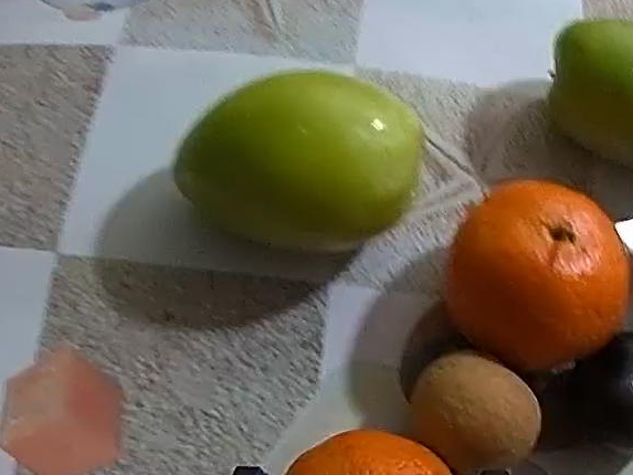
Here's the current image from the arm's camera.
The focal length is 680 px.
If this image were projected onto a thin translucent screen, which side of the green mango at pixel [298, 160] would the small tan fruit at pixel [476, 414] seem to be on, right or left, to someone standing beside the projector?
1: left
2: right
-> 2
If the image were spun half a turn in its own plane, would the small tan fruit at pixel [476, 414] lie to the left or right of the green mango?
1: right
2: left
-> 2
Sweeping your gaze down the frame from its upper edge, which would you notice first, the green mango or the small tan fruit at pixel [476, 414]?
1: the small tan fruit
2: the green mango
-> 2
